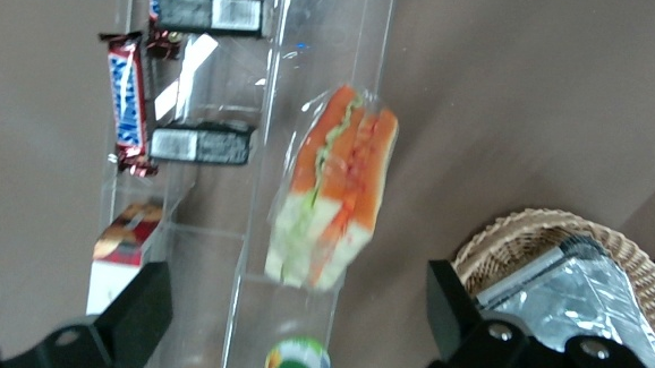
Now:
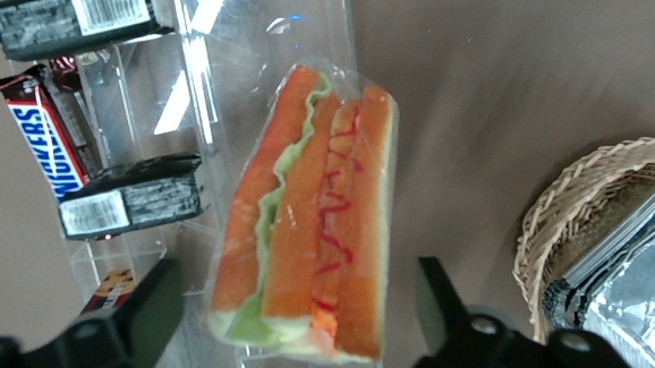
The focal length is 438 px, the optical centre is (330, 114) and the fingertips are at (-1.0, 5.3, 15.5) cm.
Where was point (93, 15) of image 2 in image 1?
[223, 16]
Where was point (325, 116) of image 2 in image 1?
[356, 118]
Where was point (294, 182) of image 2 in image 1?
[337, 146]
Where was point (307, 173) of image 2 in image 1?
[343, 145]
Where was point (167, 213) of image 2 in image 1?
[223, 157]
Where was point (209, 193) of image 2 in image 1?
[254, 152]
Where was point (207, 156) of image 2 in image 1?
[265, 126]
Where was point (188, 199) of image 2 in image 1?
[241, 152]
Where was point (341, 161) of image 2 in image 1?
[363, 145]
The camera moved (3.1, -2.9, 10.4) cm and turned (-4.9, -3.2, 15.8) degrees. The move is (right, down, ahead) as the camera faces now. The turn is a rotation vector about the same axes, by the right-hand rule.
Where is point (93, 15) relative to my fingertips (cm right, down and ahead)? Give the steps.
Match in image 1: (223, 16)
Lens distortion: small
Without the rotation = (223, 16) rotated by (4.9, 3.2, -15.8) degrees = (219, 8)
Parallax in x = 219 - 93 = 126 px
Pixels from centre = 219 - 330 = -111 px
Depth = (focal length * move right - pixels from centre * move ahead) / parallax = (438 * 3.1 - (-111) * 10.4) / 126 = (1357.8 - (-1154.4)) / 126 = 2512.2 / 126 = 19.9 cm
Right of the camera ~ -10.9 cm
Down from the camera ~ -4.6 cm
From the fingertips = (right, down, depth) - fingertips = (-10.9, -4.6, 19.9) - (-1.0, 5.3, 15.5) = (-9.9, -9.9, 4.4) cm
Is that point where the fingertips would close? no
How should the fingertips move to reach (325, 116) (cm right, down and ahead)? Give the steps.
Match in image 1: (356, 118)
Lens distortion: small
Without the rotation = (356, 118) rotated by (4.9, 3.2, -15.8) degrees = (375, 70)
Parallax in x = 375 - 325 = 50 px
Pixels from centre = 375 - 330 = 45 px
Depth = (focal length * move right - pixels from centre * move ahead) / parallax = (438 * 3.1 - 45 * 10.4) / 50 = (1357.8 - 468) / 50 = 889.8 / 50 = 17.8 cm
Right of the camera = (x - centre x) * depth / focal length = (325 - 330) * 17.8 / 438 = -0.2 cm
Down from the camera = (y - centre y) * depth / focal length = (116 - 114) * 17.8 / 438 = 0.1 cm
From the fingertips = (right, down, depth) - fingertips = (-0.2, 0.1, 17.8) - (-1.0, 5.3, 15.5) = (0.8, -5.2, 2.3) cm
Is that point where the fingertips would close? no
